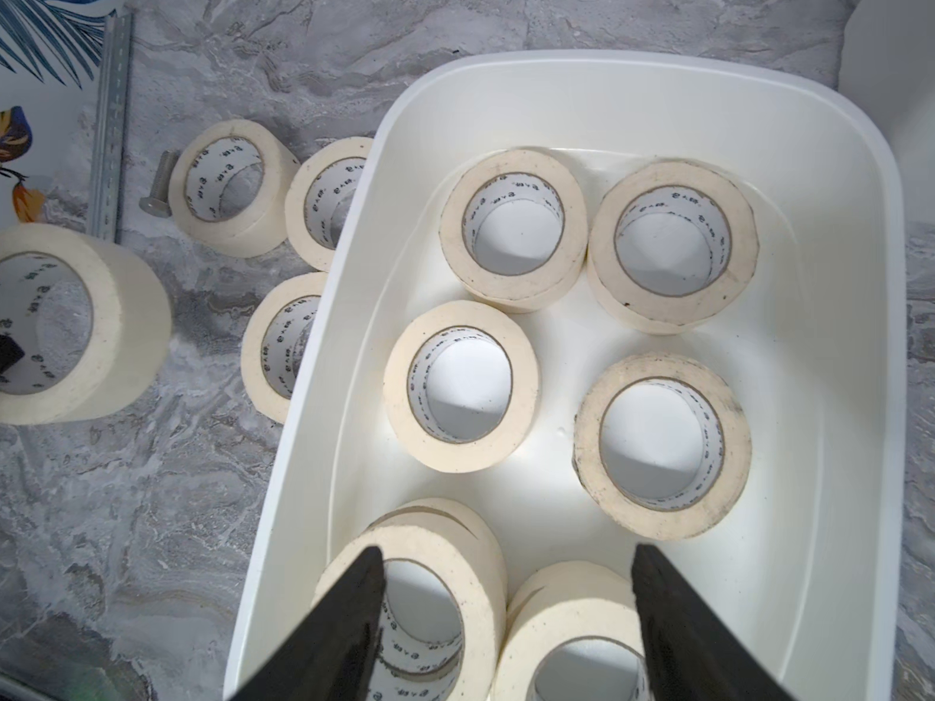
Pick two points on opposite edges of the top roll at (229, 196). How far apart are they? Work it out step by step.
Real size ≈ 12.5 cm
Endpoints: (220, 252), (243, 120)
Size in the image = √((243 - 220)² + (252 - 120)²) = 134 px
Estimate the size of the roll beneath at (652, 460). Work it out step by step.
Real size ≈ 11.3 cm
Endpoints: (612, 518), (713, 373)
Size in the image = √((713 - 612)² + (518 - 373)²) = 177 px
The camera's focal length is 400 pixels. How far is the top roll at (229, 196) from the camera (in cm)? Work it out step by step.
Distance = focal length × real size / size in the image = 400 × 12.5 / 134 = 37.3 cm
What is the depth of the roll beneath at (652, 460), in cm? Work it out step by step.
Distance = focal length × real size / size in the image = 400 × 11.3 / 177 = 25.5 cm
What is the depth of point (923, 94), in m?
0.222
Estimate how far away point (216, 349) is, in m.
0.360
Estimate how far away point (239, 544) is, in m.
0.321
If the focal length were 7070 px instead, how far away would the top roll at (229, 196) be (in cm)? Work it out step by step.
Distance = focal length × real size / size in the image = 7070 × 12.5 / 134 = 659.5 cm
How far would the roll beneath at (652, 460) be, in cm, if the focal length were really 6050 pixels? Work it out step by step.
Distance = focal length × real size / size in the image = 6050 × 11.3 / 177 = 386.2 cm
